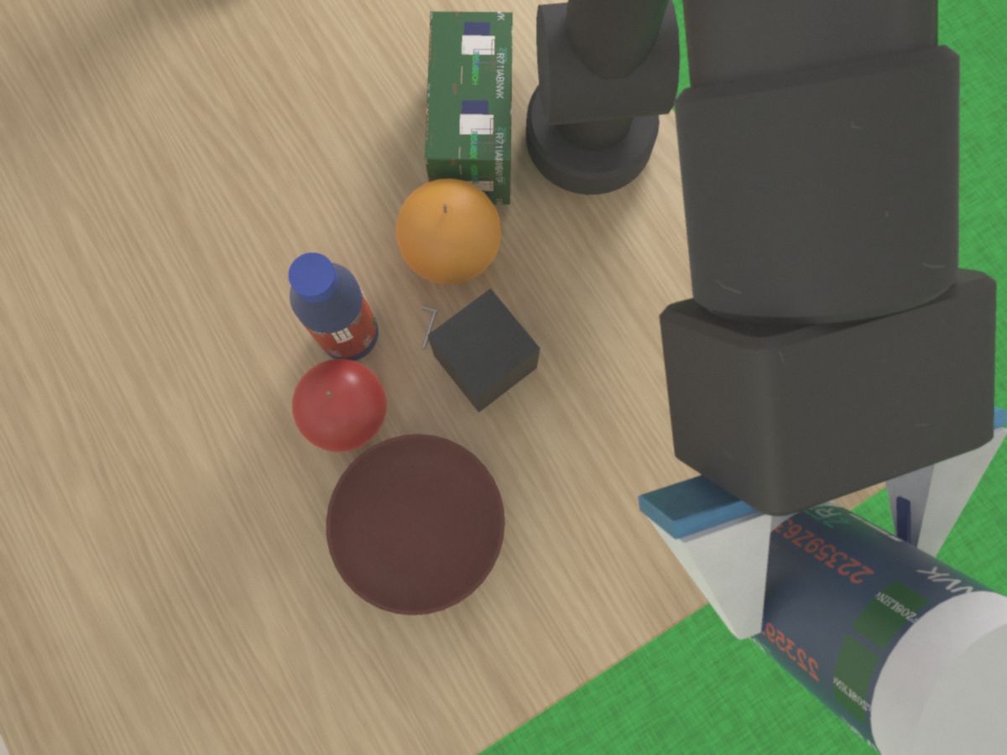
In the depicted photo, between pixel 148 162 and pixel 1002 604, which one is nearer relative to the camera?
pixel 1002 604

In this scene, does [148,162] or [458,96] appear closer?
[458,96]

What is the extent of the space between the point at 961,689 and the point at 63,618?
60.5 centimetres

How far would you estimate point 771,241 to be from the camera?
0.213m

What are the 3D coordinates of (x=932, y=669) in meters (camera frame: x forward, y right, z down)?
(0.213, 0.110, 0.075)

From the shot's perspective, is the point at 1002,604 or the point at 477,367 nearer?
the point at 1002,604

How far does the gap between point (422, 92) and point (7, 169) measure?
35.5cm

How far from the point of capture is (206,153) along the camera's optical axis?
70.4cm

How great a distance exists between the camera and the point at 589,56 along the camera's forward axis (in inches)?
21.59

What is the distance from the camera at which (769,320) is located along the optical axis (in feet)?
0.731

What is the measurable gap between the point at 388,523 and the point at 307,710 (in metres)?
0.144

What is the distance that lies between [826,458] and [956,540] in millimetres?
1353

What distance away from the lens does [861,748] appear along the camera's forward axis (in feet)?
4.280

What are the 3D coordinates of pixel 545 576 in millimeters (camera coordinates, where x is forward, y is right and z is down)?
(622, 31, 149)

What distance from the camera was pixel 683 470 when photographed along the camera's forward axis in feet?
2.101

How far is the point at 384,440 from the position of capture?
2.020 ft

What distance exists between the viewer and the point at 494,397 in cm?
64.2
